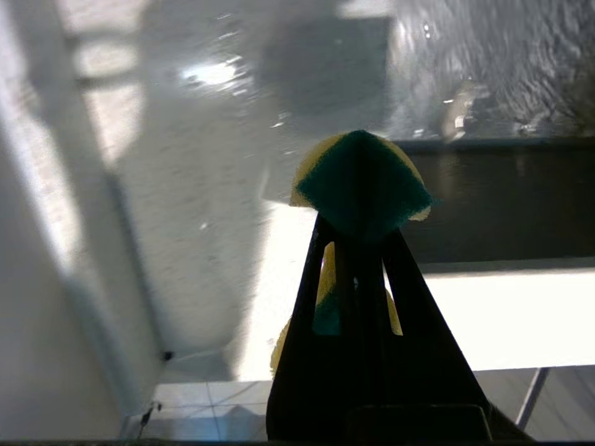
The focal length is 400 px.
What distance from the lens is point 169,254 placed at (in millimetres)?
260

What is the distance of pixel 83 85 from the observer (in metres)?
0.21

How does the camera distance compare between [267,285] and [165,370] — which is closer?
[267,285]

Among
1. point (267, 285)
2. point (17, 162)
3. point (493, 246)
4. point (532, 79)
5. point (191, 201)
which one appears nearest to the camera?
point (17, 162)

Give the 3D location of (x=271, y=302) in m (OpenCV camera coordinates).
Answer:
(-0.018, 0.055, 0.280)

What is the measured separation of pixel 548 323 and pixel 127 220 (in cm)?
30.4

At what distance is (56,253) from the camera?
0.671ft

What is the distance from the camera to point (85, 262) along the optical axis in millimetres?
212

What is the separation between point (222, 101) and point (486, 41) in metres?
0.32

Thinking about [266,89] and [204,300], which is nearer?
[266,89]

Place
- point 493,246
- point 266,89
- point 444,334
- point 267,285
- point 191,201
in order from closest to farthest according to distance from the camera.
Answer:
1. point 444,334
2. point 266,89
3. point 191,201
4. point 267,285
5. point 493,246

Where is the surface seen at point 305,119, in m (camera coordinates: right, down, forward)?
(0.004, -0.055, 0.217)

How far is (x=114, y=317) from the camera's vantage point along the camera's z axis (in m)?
0.23

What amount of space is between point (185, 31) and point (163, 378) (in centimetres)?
24.3

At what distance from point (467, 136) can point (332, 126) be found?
0.28 metres

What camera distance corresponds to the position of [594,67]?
404 millimetres

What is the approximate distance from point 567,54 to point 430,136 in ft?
0.51

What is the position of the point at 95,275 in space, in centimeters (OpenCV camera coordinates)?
(-10.6, 2.8, 21.7)

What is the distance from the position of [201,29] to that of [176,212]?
103 mm

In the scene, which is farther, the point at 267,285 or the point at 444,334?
the point at 267,285

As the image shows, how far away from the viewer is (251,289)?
275 mm

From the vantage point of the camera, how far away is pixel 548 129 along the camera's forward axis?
43.3 centimetres

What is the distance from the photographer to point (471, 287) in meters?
0.28
